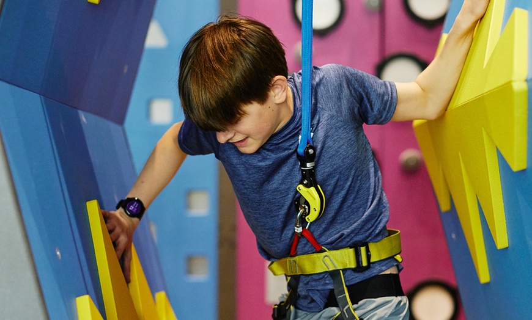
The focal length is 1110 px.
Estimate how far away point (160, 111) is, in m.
2.620
